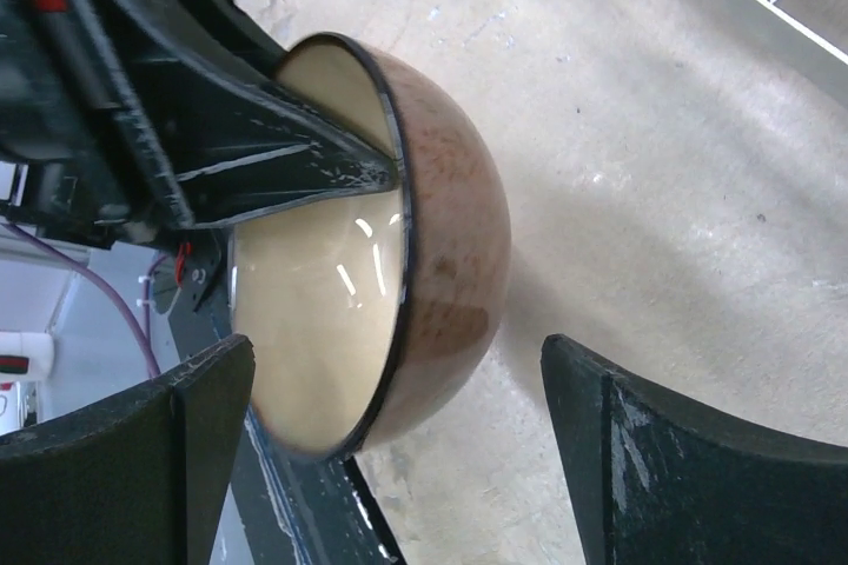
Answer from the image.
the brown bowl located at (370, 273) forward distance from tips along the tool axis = 52 mm
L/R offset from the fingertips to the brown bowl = Left 11 mm
